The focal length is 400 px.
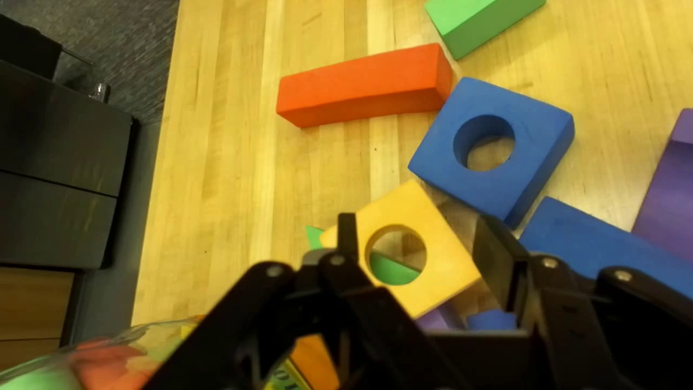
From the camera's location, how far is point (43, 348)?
2.021m

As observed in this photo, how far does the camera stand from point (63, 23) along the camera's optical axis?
11.835 ft

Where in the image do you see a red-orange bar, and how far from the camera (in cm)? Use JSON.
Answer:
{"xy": [357, 87], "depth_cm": 31.9}

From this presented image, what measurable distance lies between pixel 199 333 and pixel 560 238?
0.542ft

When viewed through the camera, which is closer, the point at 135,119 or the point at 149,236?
the point at 149,236

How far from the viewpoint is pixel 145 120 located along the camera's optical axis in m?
2.465

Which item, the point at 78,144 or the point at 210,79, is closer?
the point at 210,79

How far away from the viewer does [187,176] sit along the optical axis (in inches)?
18.49

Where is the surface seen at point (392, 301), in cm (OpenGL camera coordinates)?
(1.1, -2.6, -9.6)

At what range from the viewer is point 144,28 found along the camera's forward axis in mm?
2758

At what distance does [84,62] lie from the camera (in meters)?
3.140

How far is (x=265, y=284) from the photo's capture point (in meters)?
0.108

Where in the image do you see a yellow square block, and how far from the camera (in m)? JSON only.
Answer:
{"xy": [440, 246], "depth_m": 0.235}

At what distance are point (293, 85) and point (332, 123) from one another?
0.162 feet

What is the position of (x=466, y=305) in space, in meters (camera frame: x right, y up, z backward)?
(0.082, -0.075, -0.271)

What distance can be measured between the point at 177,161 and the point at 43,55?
2.922m

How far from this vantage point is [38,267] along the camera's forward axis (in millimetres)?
1949

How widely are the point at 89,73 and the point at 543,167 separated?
3642 mm

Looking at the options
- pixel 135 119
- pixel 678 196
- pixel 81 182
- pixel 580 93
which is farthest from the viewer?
pixel 135 119
